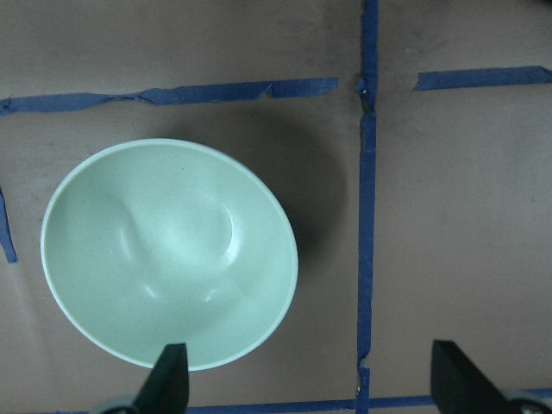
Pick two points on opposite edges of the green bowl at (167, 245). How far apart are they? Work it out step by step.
True span ≈ 13.4 cm
Edge pixels: (40, 246), (297, 261)
Span in the image = sqrt((297 - 40)^2 + (261 - 246)^2) = 257 px
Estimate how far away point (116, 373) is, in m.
0.300
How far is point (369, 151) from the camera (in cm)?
24.5
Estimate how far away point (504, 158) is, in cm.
24.7
